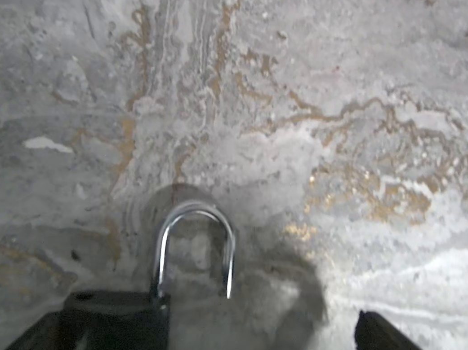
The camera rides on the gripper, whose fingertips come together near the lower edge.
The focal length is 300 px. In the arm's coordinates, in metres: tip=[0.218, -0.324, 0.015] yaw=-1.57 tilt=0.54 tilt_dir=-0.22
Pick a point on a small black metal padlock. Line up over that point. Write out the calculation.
Small black metal padlock: at (114, 326)
Going straight down, the gripper lands at: (207, 321)
Gap right in the picture ≈ -0.029 m
Gap up in the picture ≈ 0.005 m
Picture right, in the arm's axes = (cos(yaw), sin(yaw)) = (cos(-1.57), sin(-1.57)) = (0.001, -1.000)
Picture up, in the arm's axes = (-sin(yaw), cos(yaw)) = (1.000, 0.001)
Move = gap right × picture right + gap up × picture up = -0.029 × (0.001, -1.000) + 0.005 × (1.000, 0.001) = (0.005, 0.029) m
Target = tip + move = (0.218, -0.324) + (0.005, 0.029) = (0.223, -0.295) m
Distance to move = √(0.005² + 0.029²) = 0.029 m
Lined up to begin with (within 0.02 m)? 0.029 ≥ 0.02, so no
